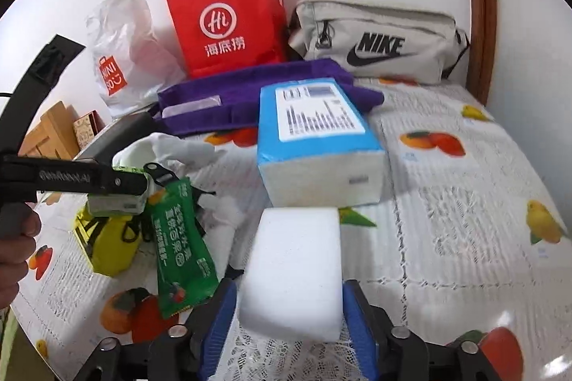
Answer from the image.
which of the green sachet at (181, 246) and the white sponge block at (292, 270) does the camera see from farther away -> the green sachet
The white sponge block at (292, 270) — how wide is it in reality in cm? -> 4.9 cm
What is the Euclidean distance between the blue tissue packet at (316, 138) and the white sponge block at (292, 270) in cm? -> 9.8 cm
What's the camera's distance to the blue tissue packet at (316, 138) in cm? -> 16.6 cm
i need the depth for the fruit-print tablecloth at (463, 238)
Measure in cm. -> 15.7 cm
